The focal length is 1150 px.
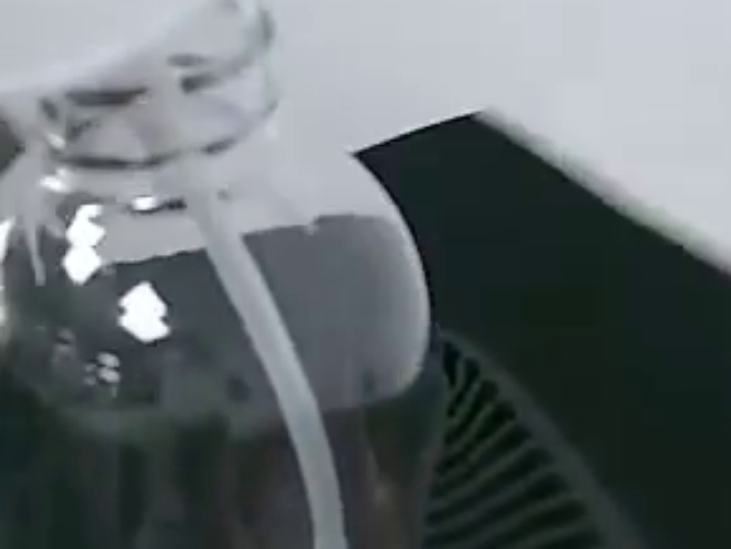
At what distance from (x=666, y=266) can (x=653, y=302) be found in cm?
2.1

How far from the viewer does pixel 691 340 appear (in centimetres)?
37.7

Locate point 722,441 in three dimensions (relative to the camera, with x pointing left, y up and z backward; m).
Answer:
(-0.100, -0.046, -0.343)

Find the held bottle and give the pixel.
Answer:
(180, 292)

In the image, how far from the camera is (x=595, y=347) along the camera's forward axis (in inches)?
14.62

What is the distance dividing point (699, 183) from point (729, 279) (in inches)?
1.81

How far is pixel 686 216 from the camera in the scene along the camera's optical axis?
0.445 metres

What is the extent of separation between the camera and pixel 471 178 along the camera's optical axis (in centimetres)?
44.2

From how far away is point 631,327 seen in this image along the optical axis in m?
0.380

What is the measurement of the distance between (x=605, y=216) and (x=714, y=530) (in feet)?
0.464

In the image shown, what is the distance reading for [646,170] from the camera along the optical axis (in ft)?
1.481

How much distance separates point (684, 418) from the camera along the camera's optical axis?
34.9cm

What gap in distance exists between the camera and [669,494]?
0.326 metres

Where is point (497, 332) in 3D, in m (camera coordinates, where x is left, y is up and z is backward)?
(-0.041, -0.018, -0.372)
